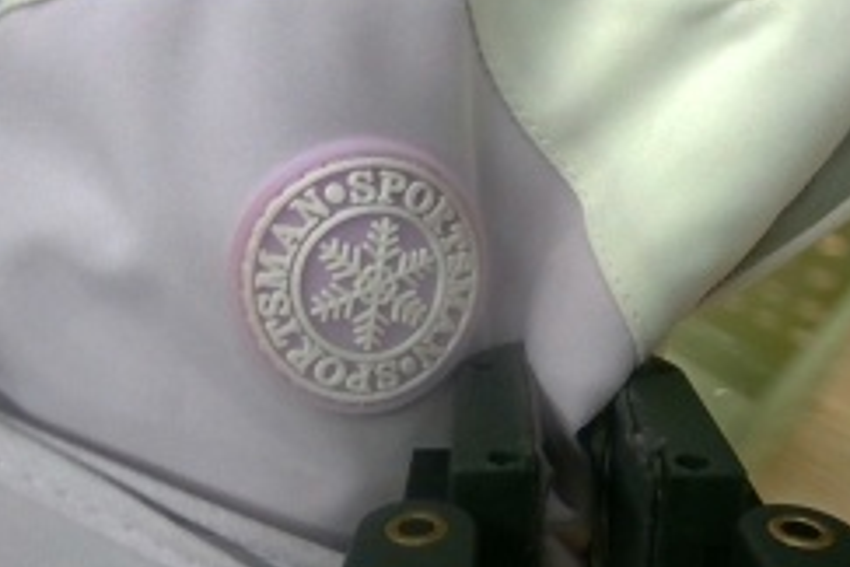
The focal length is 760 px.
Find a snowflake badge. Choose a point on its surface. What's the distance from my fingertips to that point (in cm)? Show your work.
Where the fingertips would meet: pixel (548, 421), depth ≈ 11.2 cm
Snowflake badge: pixel (355, 281), depth ≈ 8.6 cm
Ahead = object depth - fingertip depth = 8.6 - 11.2 = -2.6 cm
Right of the fingertips ≈ -2.4 cm
Down from the fingertips ≈ -1.7 cm
Straight-line distance = sqrt(ahead^2 + right^2 + down^2) = sqrt((-2.6)^2 + (-2.4)^2 + (-1.7)^2) = 3.9 cm
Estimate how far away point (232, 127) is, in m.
0.080
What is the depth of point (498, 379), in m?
0.090
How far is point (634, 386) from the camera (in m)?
0.094
